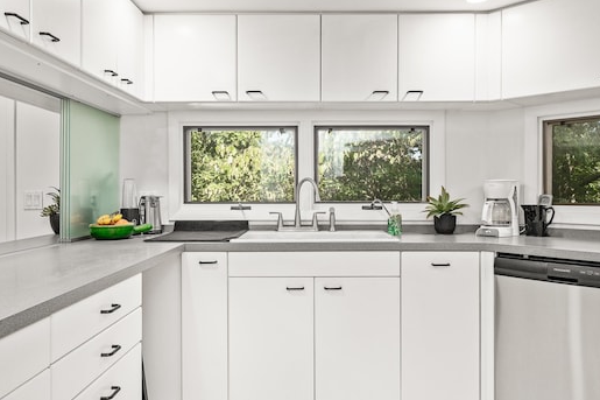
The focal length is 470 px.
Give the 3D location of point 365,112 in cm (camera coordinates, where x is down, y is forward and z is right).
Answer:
(-56, 299, 42)

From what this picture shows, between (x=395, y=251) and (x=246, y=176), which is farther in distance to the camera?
(x=246, y=176)

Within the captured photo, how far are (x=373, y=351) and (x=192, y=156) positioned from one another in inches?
65.5

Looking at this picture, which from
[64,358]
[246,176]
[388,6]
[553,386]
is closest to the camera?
[64,358]

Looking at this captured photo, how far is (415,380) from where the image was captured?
239 cm

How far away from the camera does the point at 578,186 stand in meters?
2.71

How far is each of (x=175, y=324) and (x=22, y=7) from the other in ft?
5.05

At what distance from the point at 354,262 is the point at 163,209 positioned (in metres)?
1.34

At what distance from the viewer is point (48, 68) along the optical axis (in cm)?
187

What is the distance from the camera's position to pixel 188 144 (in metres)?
3.10

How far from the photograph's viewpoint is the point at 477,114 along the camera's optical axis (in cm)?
296

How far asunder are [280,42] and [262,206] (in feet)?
3.31

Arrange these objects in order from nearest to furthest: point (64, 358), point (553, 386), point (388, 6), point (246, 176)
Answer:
point (64, 358) < point (553, 386) < point (388, 6) < point (246, 176)

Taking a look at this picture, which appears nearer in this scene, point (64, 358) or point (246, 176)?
point (64, 358)

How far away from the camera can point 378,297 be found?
238 cm

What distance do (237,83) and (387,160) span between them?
109 cm

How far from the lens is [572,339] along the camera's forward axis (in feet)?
6.76

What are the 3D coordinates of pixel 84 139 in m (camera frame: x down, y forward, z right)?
(-0.33, 2.60, -1.17)

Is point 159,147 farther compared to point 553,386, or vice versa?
point 159,147

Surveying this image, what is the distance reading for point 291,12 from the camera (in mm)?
2679

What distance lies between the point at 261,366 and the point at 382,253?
83cm

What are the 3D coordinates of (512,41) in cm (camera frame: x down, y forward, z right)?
(-86, 253, 116)

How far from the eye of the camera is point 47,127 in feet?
7.54
